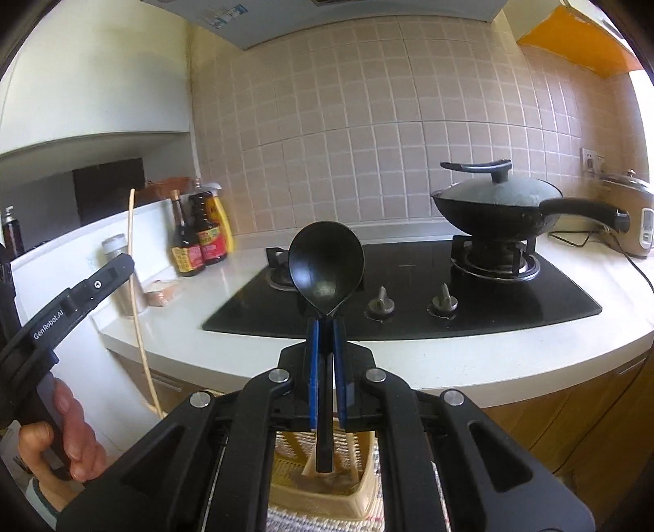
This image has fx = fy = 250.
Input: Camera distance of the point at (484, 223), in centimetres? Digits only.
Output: 38
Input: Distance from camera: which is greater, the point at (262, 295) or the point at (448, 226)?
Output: point at (448, 226)
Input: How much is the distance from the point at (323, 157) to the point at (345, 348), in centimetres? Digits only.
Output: 75
